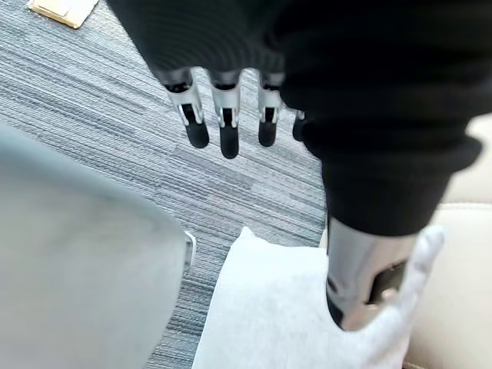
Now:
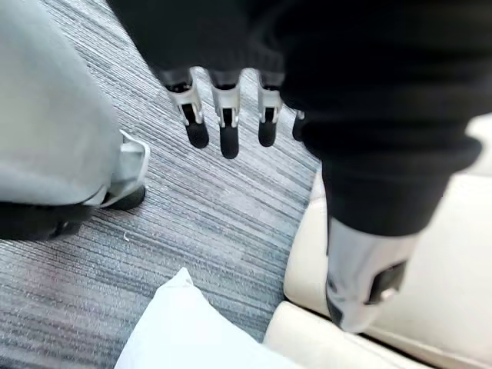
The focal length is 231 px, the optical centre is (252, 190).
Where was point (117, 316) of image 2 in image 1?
[163, 353]
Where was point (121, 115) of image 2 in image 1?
[147, 173]
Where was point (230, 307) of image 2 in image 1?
hidden
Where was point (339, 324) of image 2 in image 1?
on the gripper
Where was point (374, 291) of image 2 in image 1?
on the gripper
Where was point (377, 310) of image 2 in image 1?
on the gripper
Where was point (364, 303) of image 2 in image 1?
on the gripper
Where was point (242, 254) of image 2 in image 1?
hidden
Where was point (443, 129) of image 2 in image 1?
on the gripper
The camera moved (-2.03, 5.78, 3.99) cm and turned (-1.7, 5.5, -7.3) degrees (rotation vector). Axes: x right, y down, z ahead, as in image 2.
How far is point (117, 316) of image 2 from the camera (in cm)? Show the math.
In image 1: (163, 353)
Lens distortion: small
With the camera's turn undone = (163, 353) rotated by (1.7, -5.5, 7.3) degrees = (118, 336)
Shift in y = 336 - 316 = 20 px
Pixels from centre = 336 - 190 = 146 px
Depth = (focal length * move down - pixels from centre * move ahead) / shift = (231 * 5.78 - 146 * 3.99) / 20 = (1335.18 - 582.54) / 20 = 752.64 / 20 = 37.6 cm
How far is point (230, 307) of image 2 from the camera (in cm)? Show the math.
In image 1: hidden, so can't triangulate
Depth by eye ≈ 46.9 cm
